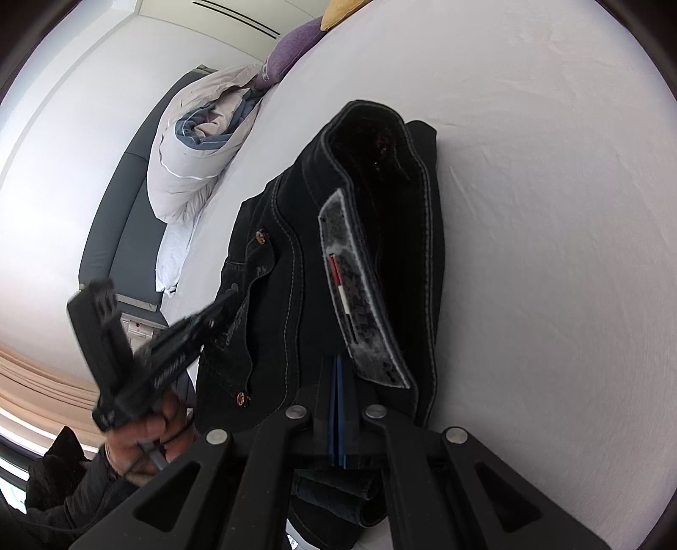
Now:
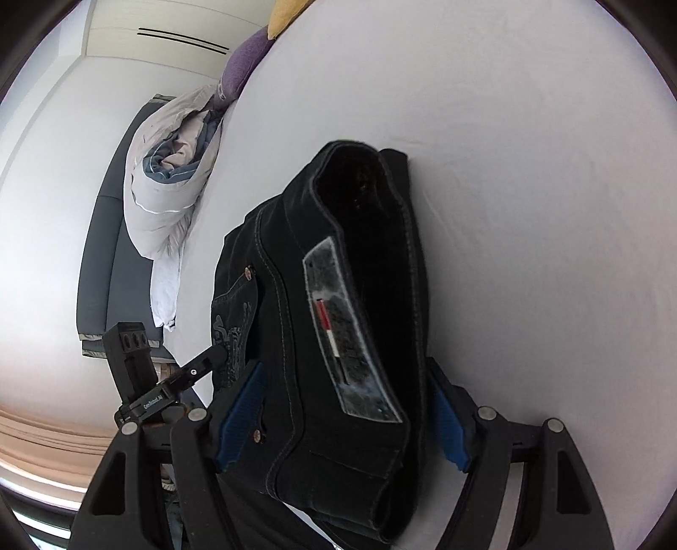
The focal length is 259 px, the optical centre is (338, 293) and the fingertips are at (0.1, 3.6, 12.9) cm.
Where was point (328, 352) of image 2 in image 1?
[340, 310]
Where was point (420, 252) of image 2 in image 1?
[439, 218]
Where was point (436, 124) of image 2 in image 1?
[471, 110]
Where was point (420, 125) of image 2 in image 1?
[457, 109]
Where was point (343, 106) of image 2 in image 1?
[386, 91]
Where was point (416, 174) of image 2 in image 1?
[445, 151]
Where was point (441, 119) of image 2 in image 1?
[477, 107]
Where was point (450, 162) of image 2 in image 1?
[481, 142]
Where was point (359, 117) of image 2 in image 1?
[400, 101]
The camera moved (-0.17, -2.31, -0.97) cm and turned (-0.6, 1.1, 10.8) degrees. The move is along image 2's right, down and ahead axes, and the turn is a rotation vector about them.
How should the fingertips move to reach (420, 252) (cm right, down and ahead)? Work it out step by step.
In image 1: (439, 218)
Lens distortion: too large to triangulate
Depth by eye: about 11.9 cm
Right of the camera: about 4.0 cm
Down from the camera: about -2.0 cm
Offset = (right, down, depth) - fingertips = (4.0, -2.0, 11.9) - (0.1, 3.6, 12.9) = (3.9, -5.6, -1.0) cm
If I closed now, would that point be between the fingertips? no
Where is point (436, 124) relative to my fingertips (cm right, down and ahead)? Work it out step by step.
In image 1: (471, 110)
Lens distortion: too large to triangulate
Depth by eye: about 11.8 cm
Right of the camera: about 5.7 cm
Down from the camera: about -9.8 cm
Offset = (right, down, depth) - fingertips = (5.7, -9.8, 11.8) - (0.1, 3.6, 12.9) = (5.6, -13.4, -1.1) cm
If I closed now, would that point be between the fingertips? no
